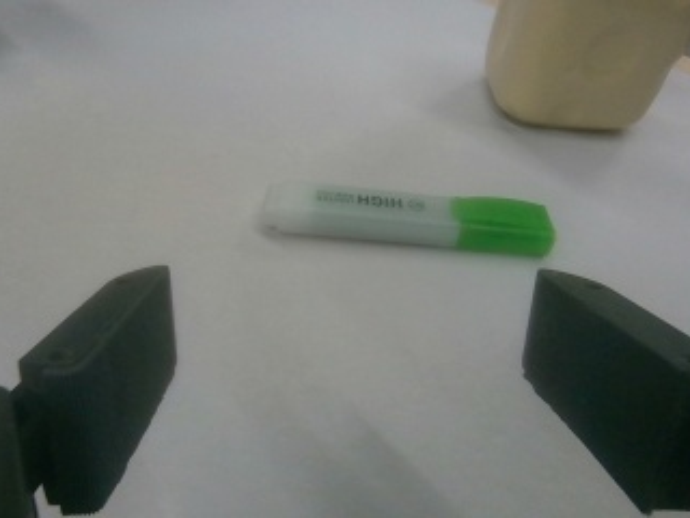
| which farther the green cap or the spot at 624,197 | The spot at 624,197. |
